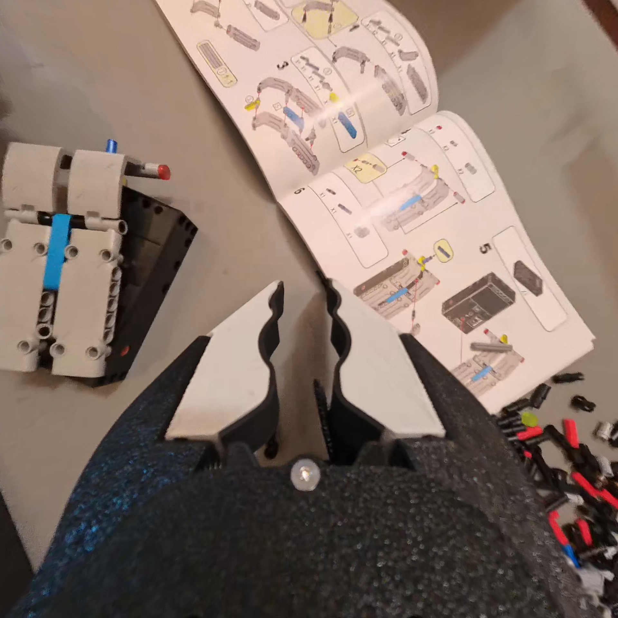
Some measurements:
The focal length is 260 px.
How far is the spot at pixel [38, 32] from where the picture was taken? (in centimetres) 17.5
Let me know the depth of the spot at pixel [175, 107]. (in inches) 6.9
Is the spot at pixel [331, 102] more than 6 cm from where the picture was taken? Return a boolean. true
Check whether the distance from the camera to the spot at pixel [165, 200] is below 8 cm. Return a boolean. false
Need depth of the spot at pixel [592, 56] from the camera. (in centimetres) 18.6
